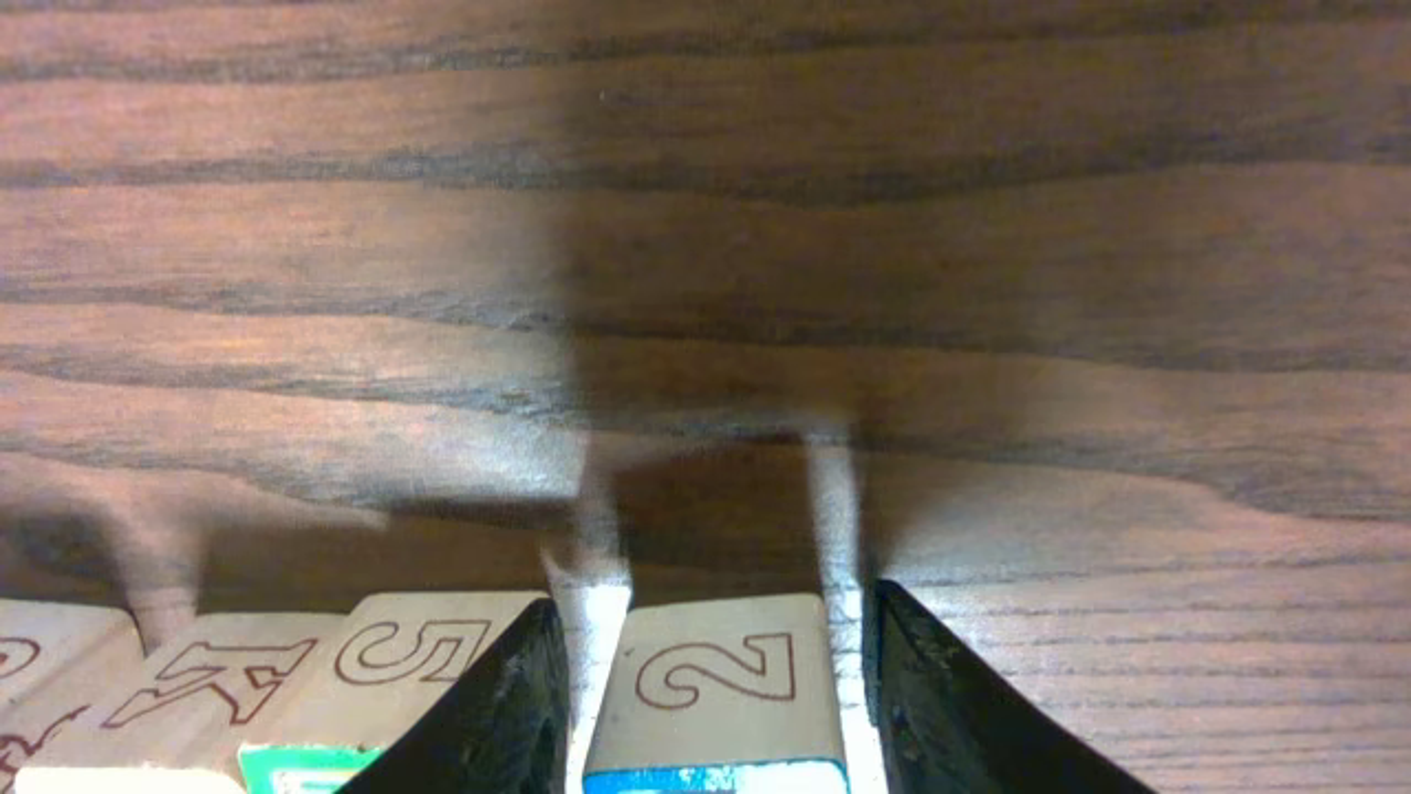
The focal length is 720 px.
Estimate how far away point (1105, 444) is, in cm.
9.3
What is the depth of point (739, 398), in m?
0.095
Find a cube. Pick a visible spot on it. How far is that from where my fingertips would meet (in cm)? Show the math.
Where the fingertips would meet: pixel (696, 656), depth ≈ 9.5 cm
Cube: pixel (717, 720), depth ≈ 8.2 cm
Forward = object depth - fingertip depth = 8.2 - 9.5 = -1.3 cm
Right of the fingertips ≈ 0.2 cm
Down from the fingertips ≈ 0.3 cm
Total distance = sqrt(forward^2 + right^2 + down^2) = sqrt((-1.3)^2 + 0.2^2 + 0.3^2) = 1.3 cm
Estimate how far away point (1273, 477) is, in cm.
9.3
